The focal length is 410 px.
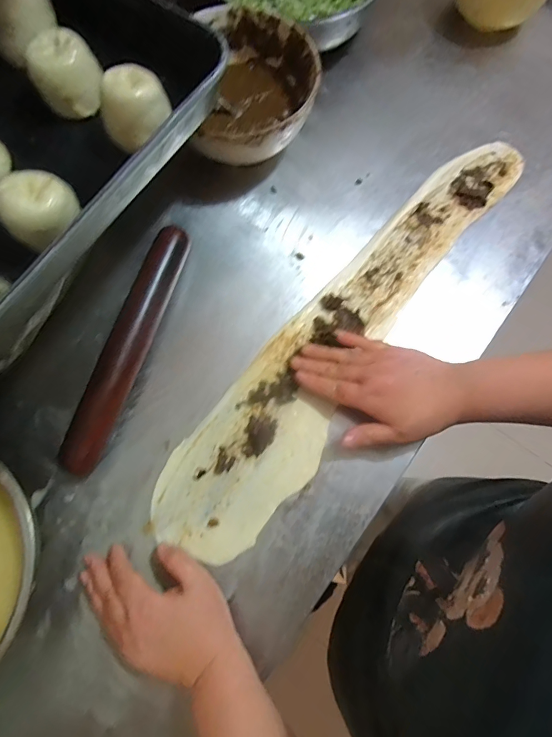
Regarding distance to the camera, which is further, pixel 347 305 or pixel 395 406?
pixel 347 305

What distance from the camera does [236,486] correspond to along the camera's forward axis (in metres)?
0.41

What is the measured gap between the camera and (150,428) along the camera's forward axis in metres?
0.43

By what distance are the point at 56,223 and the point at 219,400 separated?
8.59 inches

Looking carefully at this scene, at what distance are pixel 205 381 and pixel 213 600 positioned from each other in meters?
0.21

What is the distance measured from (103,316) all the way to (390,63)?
0.52m

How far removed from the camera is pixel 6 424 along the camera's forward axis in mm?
420

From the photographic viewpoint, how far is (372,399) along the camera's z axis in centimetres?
38.8

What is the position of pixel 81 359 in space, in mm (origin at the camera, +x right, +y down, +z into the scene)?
(-211, -9, 448)

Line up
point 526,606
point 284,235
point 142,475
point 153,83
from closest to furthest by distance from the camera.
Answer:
point 526,606 → point 153,83 → point 142,475 → point 284,235

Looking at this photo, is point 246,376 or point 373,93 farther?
point 373,93

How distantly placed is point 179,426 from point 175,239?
203 millimetres

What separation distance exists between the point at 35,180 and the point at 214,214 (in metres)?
0.21

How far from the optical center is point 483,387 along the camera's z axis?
1.193 feet

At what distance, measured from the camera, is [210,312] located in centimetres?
46.6

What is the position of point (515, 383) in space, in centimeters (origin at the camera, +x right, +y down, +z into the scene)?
(20.5, 1.3, 35.3)

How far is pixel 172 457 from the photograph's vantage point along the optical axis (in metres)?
0.42

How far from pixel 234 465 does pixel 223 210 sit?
0.30 m

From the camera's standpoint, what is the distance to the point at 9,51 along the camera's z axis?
1.307 feet

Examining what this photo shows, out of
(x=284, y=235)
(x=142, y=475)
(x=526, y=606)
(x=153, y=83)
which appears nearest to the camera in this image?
(x=526, y=606)

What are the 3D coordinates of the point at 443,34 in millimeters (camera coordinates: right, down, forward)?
(235, -467, 576)

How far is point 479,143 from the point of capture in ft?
1.72
